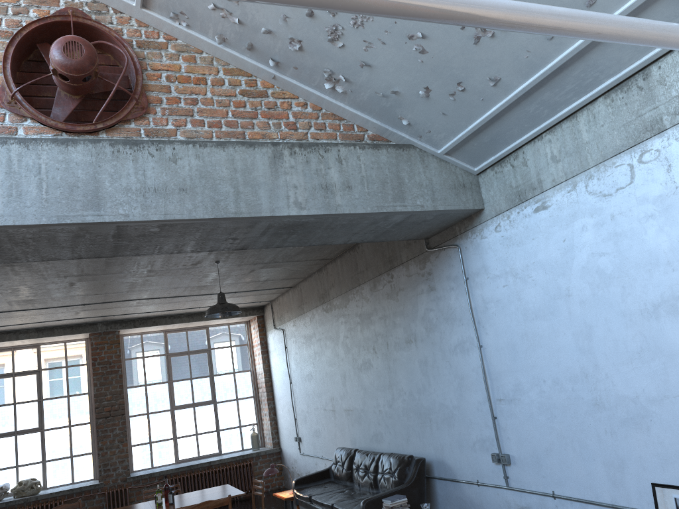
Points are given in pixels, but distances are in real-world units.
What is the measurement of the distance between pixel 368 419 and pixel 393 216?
4.04 metres

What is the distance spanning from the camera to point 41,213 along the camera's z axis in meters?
4.21

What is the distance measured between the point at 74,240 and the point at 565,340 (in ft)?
13.3

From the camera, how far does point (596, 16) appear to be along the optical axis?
203 centimetres

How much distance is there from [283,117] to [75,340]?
9.20 metres

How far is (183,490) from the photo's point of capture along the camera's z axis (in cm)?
1154

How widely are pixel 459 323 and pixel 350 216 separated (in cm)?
186

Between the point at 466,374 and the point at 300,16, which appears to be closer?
the point at 300,16

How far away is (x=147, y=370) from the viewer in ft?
41.9

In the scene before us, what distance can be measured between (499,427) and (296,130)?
3.43 metres

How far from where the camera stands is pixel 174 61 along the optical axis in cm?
500

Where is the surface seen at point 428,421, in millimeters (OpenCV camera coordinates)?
(1044, 1975, 6938)

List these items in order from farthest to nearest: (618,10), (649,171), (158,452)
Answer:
(158,452) → (649,171) → (618,10)

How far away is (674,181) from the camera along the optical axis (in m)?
3.87

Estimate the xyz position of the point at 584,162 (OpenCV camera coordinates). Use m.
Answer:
(1.90, -0.72, 4.55)

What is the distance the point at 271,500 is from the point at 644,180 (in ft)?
31.3

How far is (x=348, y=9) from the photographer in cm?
170

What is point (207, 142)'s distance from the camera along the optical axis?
482 centimetres

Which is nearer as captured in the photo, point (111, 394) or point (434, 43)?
point (434, 43)

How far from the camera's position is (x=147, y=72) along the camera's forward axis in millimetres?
4891

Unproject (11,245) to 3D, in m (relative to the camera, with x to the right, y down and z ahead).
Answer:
(-2.55, -0.07, 4.57)

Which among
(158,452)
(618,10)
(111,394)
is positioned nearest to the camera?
(618,10)
